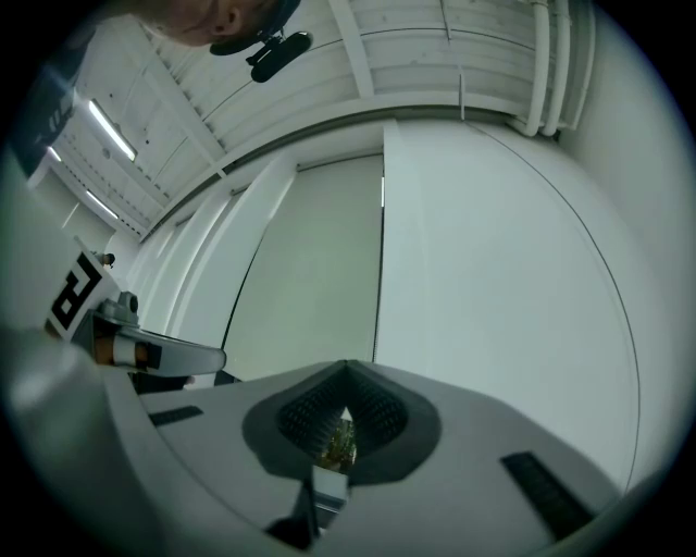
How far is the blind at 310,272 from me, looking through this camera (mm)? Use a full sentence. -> Measured from the camera, the blind at 310,272 is 714 mm away.
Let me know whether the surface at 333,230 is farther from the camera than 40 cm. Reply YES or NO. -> YES.
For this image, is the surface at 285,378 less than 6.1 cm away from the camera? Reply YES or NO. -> NO.
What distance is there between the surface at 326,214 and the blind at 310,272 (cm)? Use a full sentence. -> The Euclidean distance from the surface at 326,214 to the blind at 310,272 measures 36.2 cm.
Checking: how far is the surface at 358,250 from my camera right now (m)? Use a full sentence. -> The surface at 358,250 has a depth from the camera of 0.701 m.
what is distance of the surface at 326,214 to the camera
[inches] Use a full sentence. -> The depth of the surface at 326,214 is 33.9 in.
